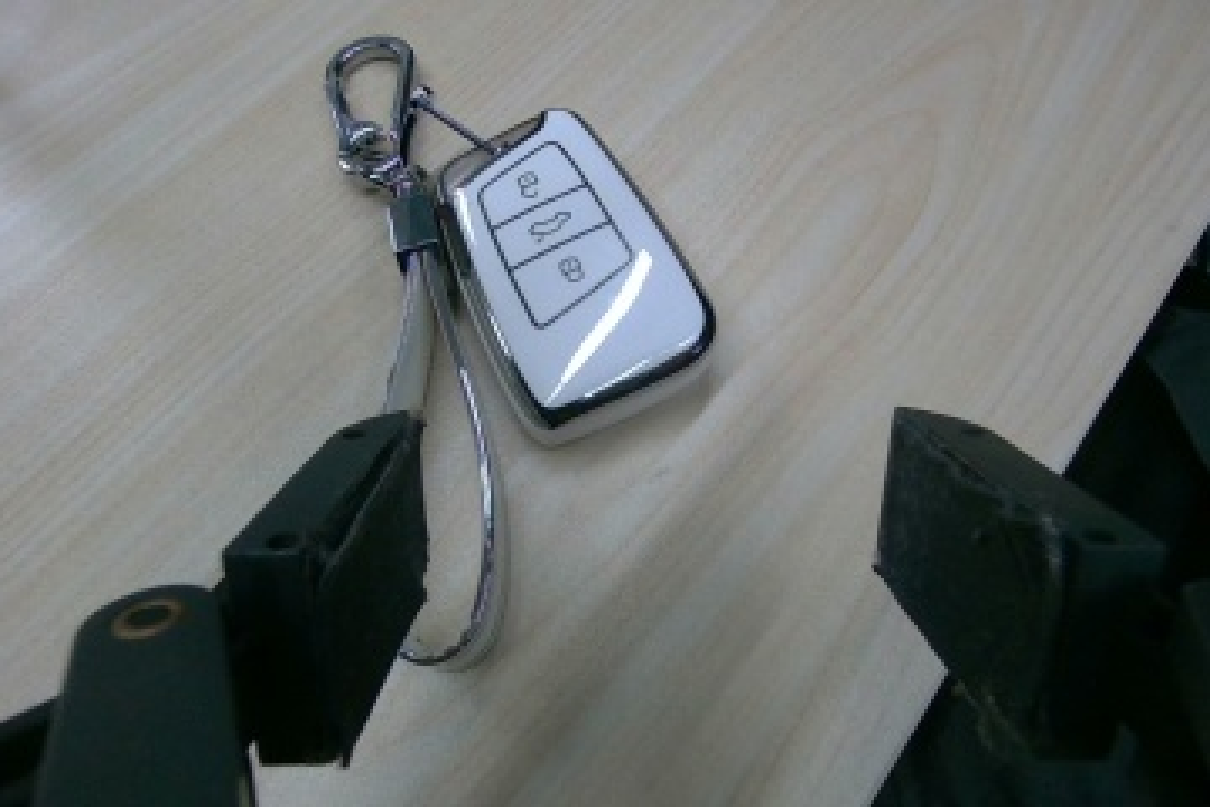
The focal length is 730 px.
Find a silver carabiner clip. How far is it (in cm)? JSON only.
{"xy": [374, 152], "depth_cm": 16.1}
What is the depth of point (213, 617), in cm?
6.3
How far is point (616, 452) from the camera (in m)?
0.135
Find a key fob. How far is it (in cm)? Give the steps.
Pixel: (589, 311)
Endpoints: (479, 321), (659, 224)
Span in the image = sqrt((659 - 479)^2 + (321 - 224)^2) = 204 px
Actual span: about 3.9 cm
Distance from the camera = focal length * actual span / span in the image = 730 * 3.9 / 204 = 14.0 cm
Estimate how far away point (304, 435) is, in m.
0.136
